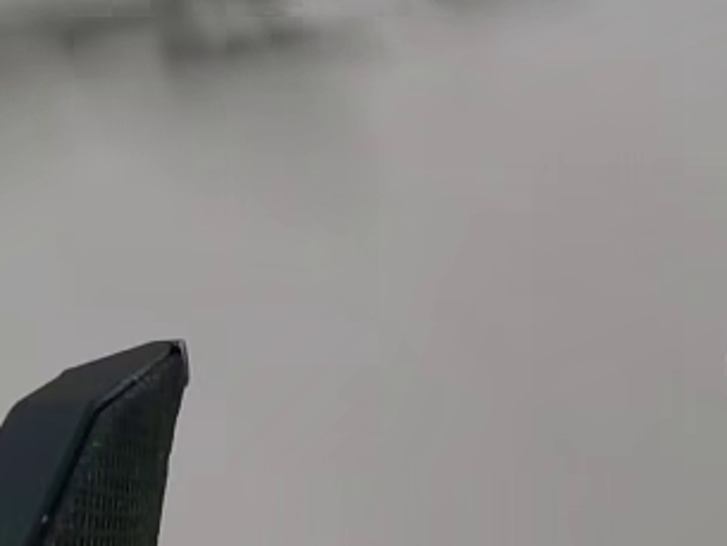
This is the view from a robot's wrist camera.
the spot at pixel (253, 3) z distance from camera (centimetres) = 34.0
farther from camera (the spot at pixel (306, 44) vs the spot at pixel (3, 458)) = spot at pixel (306, 44)
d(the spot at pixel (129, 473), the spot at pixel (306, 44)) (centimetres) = 25.5
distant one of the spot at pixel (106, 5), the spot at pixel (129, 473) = spot at pixel (106, 5)
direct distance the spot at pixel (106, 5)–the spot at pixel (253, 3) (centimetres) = 5.6
